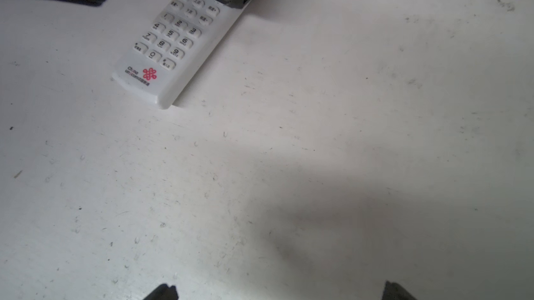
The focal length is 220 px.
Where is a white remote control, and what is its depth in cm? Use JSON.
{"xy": [168, 54], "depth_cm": 17.0}
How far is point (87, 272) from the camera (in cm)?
15.8
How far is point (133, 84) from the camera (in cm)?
16.4
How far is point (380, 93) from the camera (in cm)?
17.0
